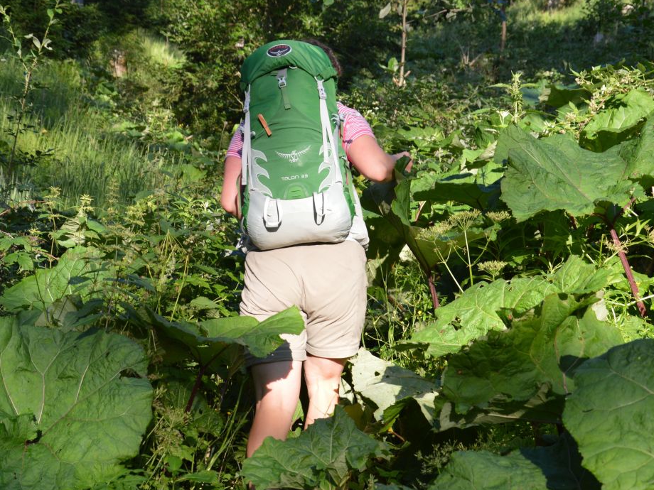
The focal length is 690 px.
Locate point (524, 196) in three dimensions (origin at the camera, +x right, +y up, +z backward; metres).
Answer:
(0.76, 0.19, -2.72)

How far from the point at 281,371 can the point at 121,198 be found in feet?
12.6

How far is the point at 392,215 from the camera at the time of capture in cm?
324

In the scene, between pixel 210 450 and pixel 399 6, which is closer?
pixel 210 450

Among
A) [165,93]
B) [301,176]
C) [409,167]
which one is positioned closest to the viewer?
[301,176]

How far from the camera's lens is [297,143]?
9.30 ft

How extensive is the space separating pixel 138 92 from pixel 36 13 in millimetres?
2541

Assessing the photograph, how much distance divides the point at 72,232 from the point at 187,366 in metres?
1.48

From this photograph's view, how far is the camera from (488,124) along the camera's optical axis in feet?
13.8

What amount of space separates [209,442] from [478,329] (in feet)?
3.95

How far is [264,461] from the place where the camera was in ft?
7.40

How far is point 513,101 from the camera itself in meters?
4.20

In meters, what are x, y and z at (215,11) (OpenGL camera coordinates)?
(-1.94, 4.08, -12.00)

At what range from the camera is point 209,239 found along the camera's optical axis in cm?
407

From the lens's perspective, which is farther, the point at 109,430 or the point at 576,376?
the point at 109,430

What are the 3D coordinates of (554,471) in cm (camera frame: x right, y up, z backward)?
(60, -60, -188)

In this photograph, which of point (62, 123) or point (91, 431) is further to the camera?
point (62, 123)

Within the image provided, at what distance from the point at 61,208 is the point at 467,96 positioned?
236 inches

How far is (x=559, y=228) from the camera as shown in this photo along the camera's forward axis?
3.09 meters

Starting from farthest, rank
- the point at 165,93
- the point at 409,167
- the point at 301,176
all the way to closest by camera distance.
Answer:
the point at 165,93 > the point at 409,167 > the point at 301,176

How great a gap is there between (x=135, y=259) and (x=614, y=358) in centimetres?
230

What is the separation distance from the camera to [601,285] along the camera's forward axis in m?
2.47

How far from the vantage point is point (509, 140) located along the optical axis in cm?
288
